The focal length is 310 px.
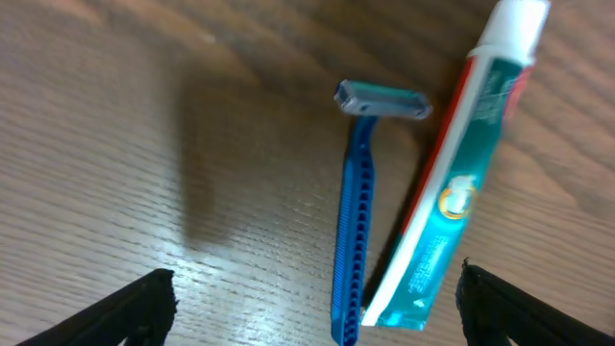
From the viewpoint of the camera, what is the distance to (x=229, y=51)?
11.9cm

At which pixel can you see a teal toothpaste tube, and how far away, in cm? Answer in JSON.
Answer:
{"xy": [452, 192], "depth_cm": 12.2}

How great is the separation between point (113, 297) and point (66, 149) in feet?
0.25

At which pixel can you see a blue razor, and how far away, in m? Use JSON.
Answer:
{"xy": [355, 231], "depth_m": 0.132}

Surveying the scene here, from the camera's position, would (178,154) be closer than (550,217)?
Yes

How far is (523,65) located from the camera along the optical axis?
0.372 feet

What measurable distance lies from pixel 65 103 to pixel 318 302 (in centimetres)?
13.2

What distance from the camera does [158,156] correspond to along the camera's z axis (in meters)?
0.12

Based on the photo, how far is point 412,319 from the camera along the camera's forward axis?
14.5cm

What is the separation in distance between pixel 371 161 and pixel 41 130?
5.05 inches

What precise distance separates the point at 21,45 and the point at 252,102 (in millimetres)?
83

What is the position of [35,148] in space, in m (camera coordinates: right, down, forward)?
(-0.104, -0.010, 0.117)

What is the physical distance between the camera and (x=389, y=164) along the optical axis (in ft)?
0.45

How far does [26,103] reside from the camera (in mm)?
114

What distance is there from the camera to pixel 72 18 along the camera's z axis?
0.11 m

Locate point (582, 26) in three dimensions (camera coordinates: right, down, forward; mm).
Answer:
(118, -64, 134)

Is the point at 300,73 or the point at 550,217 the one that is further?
the point at 550,217

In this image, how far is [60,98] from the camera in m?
0.12

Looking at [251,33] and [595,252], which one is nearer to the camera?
[251,33]
